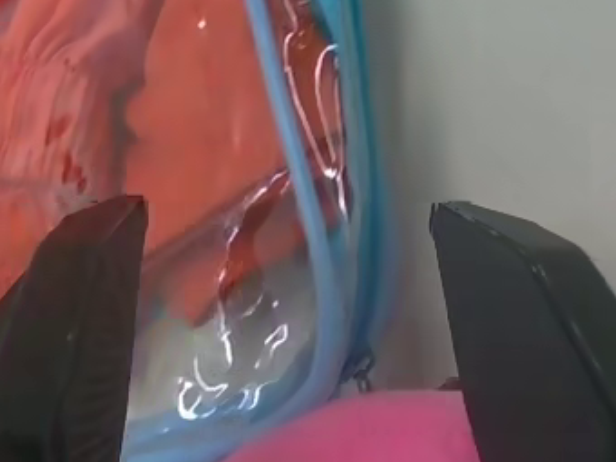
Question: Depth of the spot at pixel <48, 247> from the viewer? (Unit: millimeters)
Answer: 78 millimeters.

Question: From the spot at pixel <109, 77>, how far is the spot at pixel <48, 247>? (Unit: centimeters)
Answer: 8.1 centimeters.

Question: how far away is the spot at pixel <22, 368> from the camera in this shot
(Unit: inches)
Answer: 2.5 inches.

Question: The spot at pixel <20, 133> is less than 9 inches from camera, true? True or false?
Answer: True.

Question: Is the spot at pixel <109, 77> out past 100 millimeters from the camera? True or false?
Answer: True.

